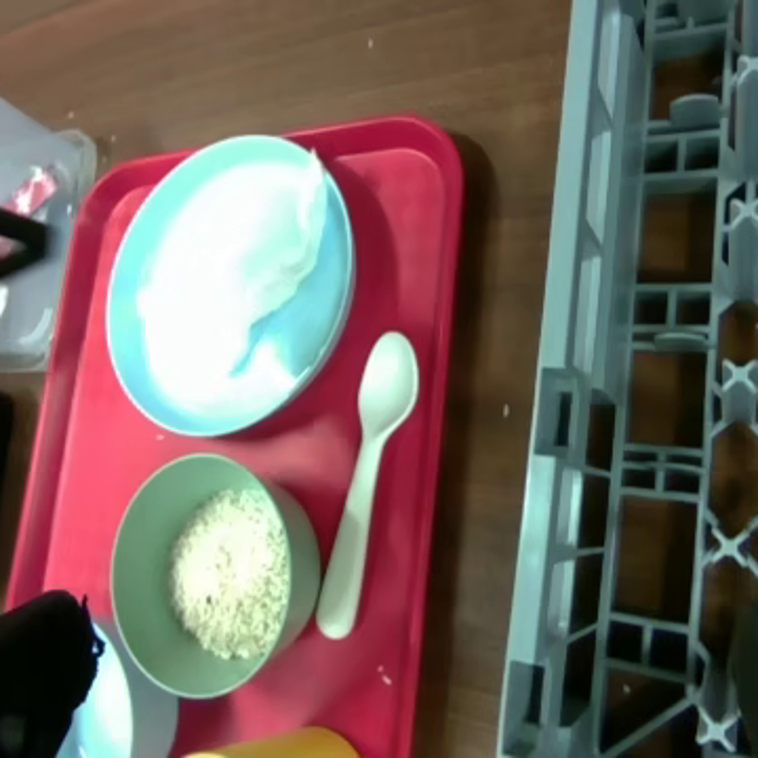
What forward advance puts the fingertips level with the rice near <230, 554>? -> 228 mm.
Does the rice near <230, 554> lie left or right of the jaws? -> Left.
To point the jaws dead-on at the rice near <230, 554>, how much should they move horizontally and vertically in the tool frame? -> Left 99 mm, down 173 mm.
